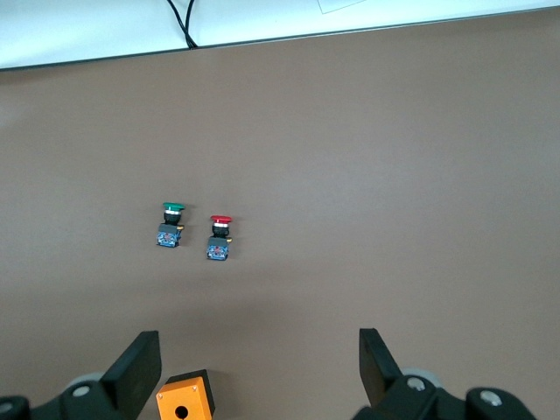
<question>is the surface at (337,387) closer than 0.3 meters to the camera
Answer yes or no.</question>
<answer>No.</answer>
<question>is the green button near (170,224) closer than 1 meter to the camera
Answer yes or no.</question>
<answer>Yes.</answer>
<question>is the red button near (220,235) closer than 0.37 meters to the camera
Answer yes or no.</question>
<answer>No.</answer>
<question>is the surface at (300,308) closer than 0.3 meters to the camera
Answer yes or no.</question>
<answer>No.</answer>
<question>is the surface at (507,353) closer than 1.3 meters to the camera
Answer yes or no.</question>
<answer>Yes.</answer>
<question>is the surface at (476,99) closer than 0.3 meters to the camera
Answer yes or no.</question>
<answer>No.</answer>
